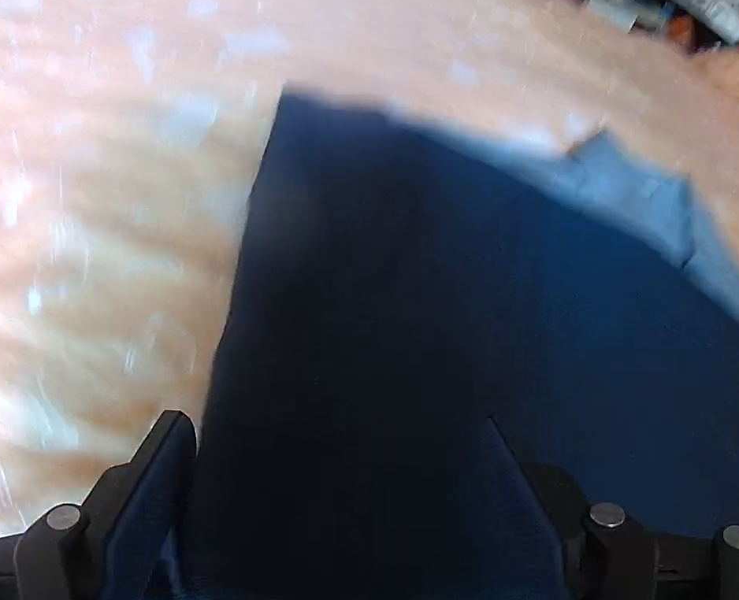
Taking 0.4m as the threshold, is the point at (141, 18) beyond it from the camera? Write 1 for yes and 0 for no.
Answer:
0
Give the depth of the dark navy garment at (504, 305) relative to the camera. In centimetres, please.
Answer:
21.1cm
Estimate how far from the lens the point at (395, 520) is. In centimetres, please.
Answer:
13.7cm
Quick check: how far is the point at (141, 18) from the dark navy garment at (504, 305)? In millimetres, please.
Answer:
310mm
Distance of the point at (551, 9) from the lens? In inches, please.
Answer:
28.7in
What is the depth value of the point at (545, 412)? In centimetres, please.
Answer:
18.5cm
